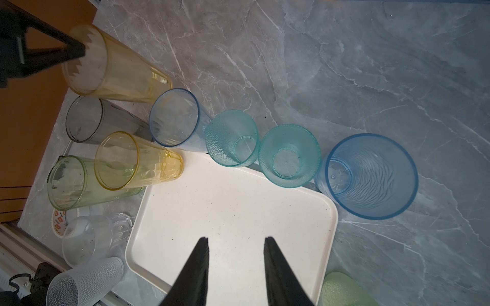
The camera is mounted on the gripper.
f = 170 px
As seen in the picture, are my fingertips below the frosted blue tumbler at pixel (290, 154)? Yes.
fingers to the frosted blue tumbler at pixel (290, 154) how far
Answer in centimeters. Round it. ~26 centimeters.
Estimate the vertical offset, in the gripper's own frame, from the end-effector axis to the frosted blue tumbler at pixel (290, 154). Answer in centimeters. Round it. Down: 7 centimeters.
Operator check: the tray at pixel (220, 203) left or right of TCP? Left.
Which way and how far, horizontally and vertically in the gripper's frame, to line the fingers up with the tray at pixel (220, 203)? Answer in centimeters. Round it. Left: 4 centimeters; down: 17 centimeters.
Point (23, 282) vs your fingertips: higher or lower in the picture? Lower.
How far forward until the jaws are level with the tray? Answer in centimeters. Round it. ~20 centimeters.
